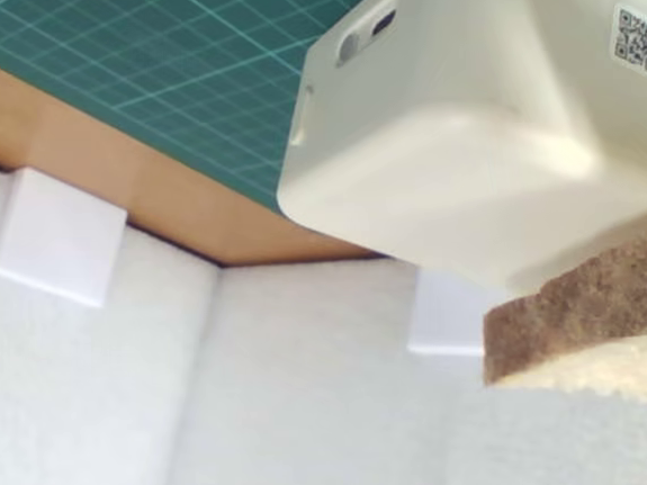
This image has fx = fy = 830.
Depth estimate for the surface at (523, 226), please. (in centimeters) Around 24.8 cm.
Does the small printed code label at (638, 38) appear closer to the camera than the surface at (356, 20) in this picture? Yes.
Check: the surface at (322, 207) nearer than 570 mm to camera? Yes.
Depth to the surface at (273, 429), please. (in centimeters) Around 49.8 cm.
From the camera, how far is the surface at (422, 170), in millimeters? Around 226 mm.
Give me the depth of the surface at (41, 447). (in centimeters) Around 47.3 cm.
